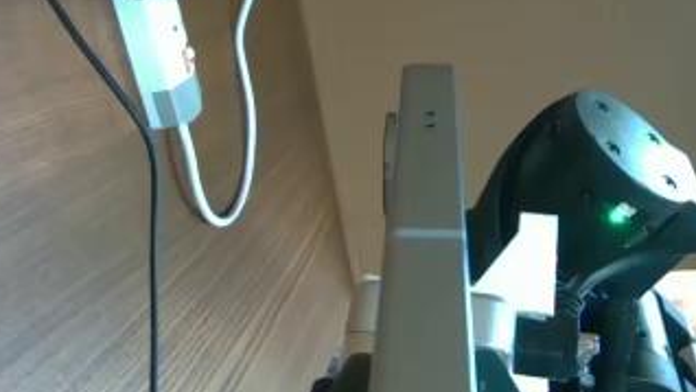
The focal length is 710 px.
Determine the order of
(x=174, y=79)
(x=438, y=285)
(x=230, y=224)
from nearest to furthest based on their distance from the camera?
(x=438, y=285), (x=174, y=79), (x=230, y=224)

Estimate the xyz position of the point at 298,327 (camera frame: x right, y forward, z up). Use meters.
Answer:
(-0.053, 0.827, -0.147)

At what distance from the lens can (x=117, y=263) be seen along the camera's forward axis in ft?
1.632

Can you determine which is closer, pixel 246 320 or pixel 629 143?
pixel 629 143

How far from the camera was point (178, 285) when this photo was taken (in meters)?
0.575

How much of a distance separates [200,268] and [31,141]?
0.708ft

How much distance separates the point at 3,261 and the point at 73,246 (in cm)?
5.8

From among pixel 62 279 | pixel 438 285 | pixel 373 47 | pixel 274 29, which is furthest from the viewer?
pixel 373 47

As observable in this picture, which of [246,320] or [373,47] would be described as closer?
[246,320]

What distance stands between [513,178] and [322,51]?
0.694m

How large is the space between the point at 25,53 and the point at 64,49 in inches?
1.37

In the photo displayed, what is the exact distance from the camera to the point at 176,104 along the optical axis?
21.31 inches

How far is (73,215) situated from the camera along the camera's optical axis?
1.503 feet

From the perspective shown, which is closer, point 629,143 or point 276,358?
point 629,143

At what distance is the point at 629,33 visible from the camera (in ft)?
2.718

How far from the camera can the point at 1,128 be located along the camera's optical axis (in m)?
0.404

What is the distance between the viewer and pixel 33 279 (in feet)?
1.384

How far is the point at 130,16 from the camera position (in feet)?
1.680

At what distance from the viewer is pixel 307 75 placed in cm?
91.6

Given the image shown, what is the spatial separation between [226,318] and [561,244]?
0.452 metres

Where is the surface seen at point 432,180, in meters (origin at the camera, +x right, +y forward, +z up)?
(0.012, 0.095, 0.002)

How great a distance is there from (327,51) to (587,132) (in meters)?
0.717

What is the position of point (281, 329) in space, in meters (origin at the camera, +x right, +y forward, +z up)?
(-0.068, 0.775, -0.139)
